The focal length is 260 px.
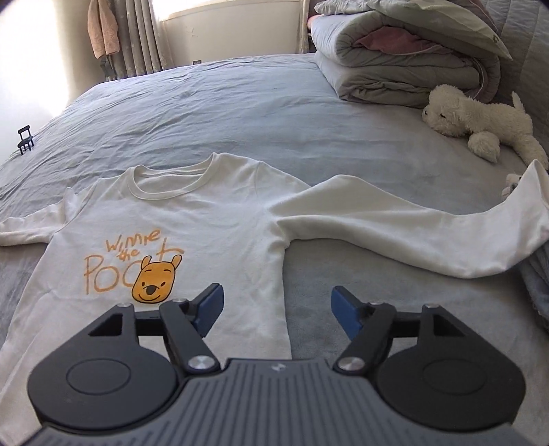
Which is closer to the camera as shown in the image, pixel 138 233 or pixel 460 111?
pixel 138 233

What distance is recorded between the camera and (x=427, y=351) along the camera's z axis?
2.14 inches

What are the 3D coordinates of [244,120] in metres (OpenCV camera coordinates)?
(-0.066, -0.224, 0.497)

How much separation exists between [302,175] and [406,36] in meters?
0.48

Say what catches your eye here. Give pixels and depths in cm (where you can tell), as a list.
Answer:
- white plush dog (480,127): 36.5 cm
- cream sweatshirt (192,247): 25.8 cm
- small black stand (26,139)
- grey bedspread (261,113): 51.8 cm

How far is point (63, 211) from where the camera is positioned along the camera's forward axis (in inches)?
12.54

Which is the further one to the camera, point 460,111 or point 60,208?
point 460,111

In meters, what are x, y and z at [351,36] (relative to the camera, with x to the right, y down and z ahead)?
(0.179, -0.457, 0.462)

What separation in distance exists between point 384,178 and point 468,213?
0.439 ft

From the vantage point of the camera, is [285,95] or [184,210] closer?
[184,210]

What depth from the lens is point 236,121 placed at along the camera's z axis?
49.2 cm

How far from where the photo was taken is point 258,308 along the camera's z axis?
204 mm

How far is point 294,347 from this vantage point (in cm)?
18.5

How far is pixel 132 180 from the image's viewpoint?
34.7 cm

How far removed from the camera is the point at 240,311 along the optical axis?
204 millimetres

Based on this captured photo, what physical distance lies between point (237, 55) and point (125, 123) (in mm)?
1935

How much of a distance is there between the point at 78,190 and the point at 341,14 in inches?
36.58

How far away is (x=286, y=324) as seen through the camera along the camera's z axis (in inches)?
7.77
